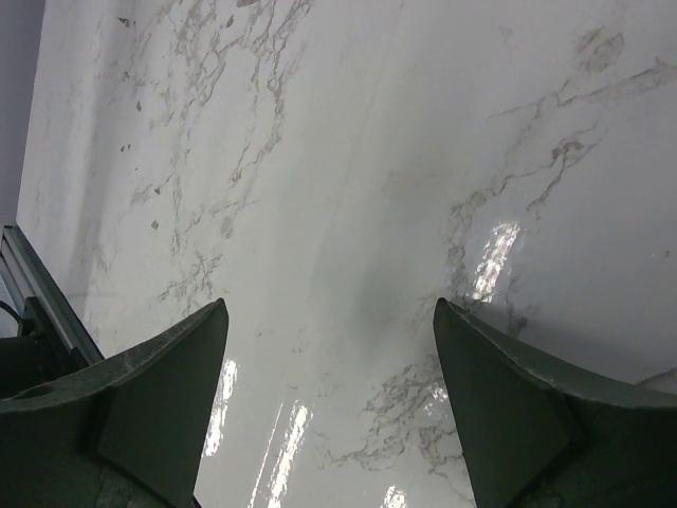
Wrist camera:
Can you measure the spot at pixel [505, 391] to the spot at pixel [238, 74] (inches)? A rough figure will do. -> roughly 9 in
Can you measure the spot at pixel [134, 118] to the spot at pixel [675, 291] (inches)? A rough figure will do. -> roughly 14 in
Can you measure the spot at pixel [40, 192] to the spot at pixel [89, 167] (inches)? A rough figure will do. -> roughly 7 in
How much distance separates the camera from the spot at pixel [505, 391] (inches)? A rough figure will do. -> roughly 4 in
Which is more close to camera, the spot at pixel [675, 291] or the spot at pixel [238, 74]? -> the spot at pixel [675, 291]
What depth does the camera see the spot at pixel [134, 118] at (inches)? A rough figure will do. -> roughly 13 in
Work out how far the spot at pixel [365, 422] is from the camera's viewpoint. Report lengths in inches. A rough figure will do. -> roughly 7 in
